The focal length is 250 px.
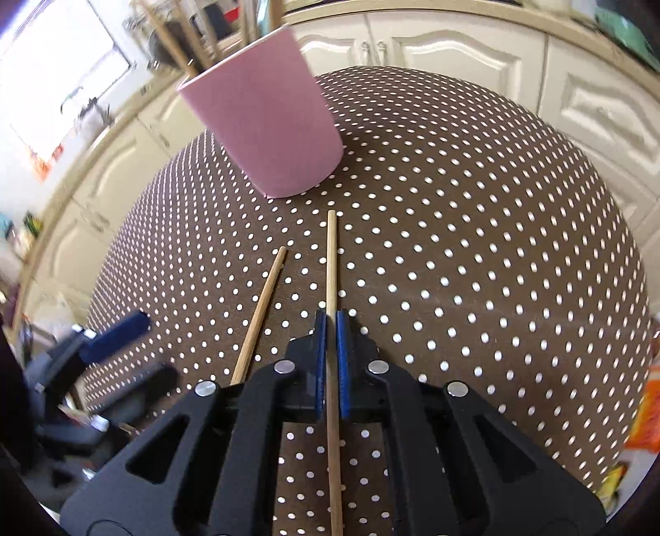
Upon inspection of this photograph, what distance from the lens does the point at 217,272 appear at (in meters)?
0.152

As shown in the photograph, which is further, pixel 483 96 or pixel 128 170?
pixel 128 170

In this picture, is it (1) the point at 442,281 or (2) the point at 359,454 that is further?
(1) the point at 442,281

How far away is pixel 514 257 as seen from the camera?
103 millimetres

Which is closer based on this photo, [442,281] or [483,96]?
[442,281]

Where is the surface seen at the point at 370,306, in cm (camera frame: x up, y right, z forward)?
(-2.4, 1.8, 11.5)

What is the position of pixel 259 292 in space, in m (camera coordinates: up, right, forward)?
(-0.021, -0.040, 0.136)

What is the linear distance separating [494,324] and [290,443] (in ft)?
0.351

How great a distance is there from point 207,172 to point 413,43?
522 millimetres

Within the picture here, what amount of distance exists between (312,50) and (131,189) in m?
0.870

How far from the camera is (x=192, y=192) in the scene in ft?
0.691

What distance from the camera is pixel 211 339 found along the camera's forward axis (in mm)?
130

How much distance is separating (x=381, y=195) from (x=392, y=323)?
7.4cm

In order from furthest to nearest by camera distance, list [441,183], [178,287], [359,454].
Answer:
[178,287]
[441,183]
[359,454]

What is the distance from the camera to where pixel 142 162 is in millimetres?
781

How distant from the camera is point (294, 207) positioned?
0.159 m

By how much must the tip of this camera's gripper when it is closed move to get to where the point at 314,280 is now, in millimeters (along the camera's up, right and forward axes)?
(23, -10, 0)

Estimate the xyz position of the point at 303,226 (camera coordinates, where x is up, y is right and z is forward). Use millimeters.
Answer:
(16, -16, 149)

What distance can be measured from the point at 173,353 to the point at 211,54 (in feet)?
0.600

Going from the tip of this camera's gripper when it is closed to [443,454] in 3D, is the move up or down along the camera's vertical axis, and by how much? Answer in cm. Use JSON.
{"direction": "down", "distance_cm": 2.1}

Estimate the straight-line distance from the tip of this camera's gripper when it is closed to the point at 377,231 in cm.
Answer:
5.4

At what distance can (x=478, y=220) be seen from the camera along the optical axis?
118 millimetres

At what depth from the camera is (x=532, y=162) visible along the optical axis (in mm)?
123

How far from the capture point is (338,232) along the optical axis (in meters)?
0.139

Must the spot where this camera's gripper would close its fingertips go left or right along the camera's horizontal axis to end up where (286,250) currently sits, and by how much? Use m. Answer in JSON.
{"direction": "left", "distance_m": 0.027}

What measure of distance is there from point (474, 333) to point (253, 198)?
162 millimetres

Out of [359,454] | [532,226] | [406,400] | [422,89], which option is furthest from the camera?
[422,89]
